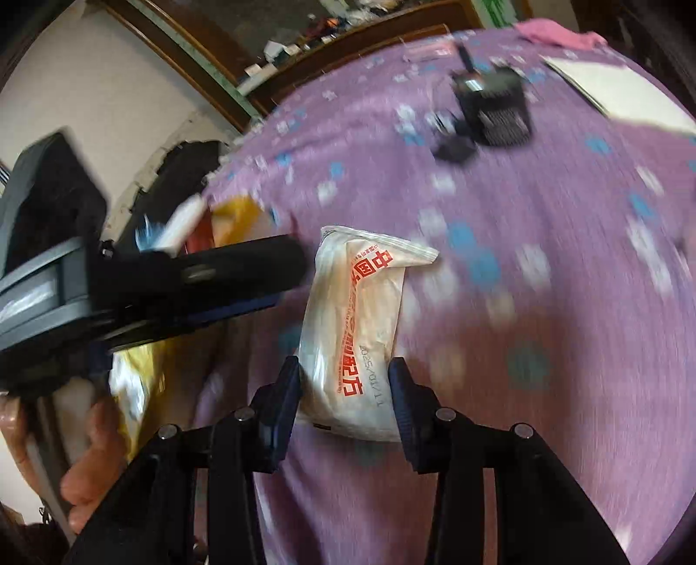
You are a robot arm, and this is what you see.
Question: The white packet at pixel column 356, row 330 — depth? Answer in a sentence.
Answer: Relative to the camera, the white packet at pixel column 356, row 330 sits at a depth of 12.4cm.

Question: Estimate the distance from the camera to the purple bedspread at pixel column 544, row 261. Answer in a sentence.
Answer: Along the camera's viewing axis, the purple bedspread at pixel column 544, row 261 is 11.2cm out.

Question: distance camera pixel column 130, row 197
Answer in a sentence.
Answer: The z-distance from the camera to pixel column 130, row 197 is 106.0cm.

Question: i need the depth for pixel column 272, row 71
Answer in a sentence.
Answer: In this image, the depth of pixel column 272, row 71 is roughly 96.7cm.

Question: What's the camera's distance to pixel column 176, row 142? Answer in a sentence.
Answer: From where the picture was taken, pixel column 176, row 142 is about 123.5cm away.

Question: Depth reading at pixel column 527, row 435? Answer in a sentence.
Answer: The distance between the lens and pixel column 527, row 435 is 5.9cm.

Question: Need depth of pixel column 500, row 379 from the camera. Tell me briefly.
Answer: Pixel column 500, row 379 sits 10.2cm from the camera.

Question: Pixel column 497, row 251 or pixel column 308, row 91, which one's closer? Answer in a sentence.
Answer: Comparing pixel column 308, row 91 and pixel column 497, row 251, the smaller distance from the camera belongs to pixel column 497, row 251.

